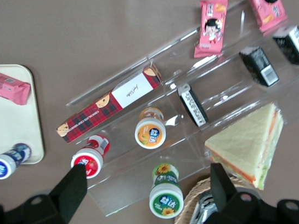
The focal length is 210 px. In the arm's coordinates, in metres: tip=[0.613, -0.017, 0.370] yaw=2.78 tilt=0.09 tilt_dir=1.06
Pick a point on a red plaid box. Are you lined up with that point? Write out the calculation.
Red plaid box: pixel (109, 104)
Spot straight below the gripper: (162, 81)
Gap right in the picture ≈ -0.103 m
Gap up in the picture ≈ -0.026 m
Picture right, in the arm's axes = (cos(yaw), sin(yaw)) = (cos(2.78), sin(2.78)) = (-0.935, 0.354)
Picture up, in the arm's axes = (-sin(yaw), cos(yaw)) = (-0.354, -0.935)
Move = gap right * picture right + gap up * picture up = -0.103 * (-0.935, 0.354) + (-0.026) * (-0.354, -0.935) = (0.106, -0.012) m
New position = tip + move = (0.613, -0.017) + (0.106, -0.012) = (0.719, -0.029) m
Length of the move = sqrt(0.106^2 + (-0.012)^2) = 0.107 m
Lined up (within 0.02 m)? 0.107 >= 0.02, so no
